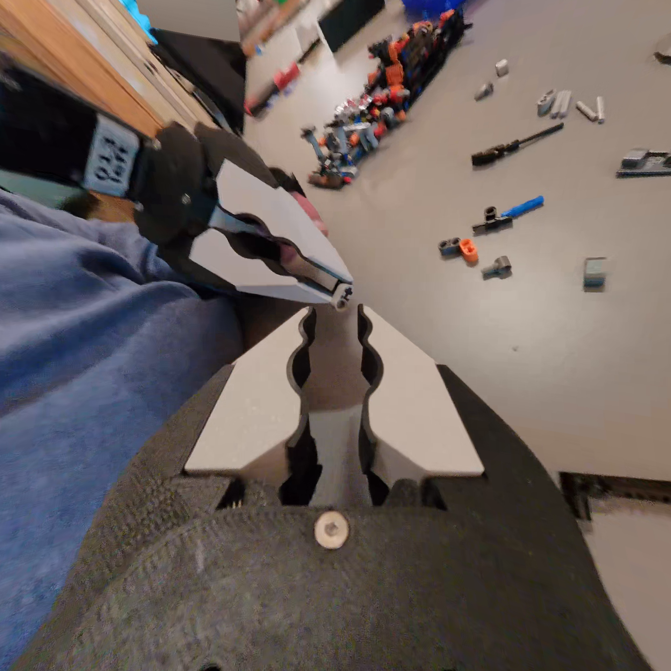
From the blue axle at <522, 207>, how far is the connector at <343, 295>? roughly 0.136 m
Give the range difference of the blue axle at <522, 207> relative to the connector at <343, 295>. 0.030 m farther.
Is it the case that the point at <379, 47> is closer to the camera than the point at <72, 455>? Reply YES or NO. NO
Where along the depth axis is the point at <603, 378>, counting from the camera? Maybe 0.126 m.
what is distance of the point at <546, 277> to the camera Close to 0.159 m.
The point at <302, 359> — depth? About 0.102 m.
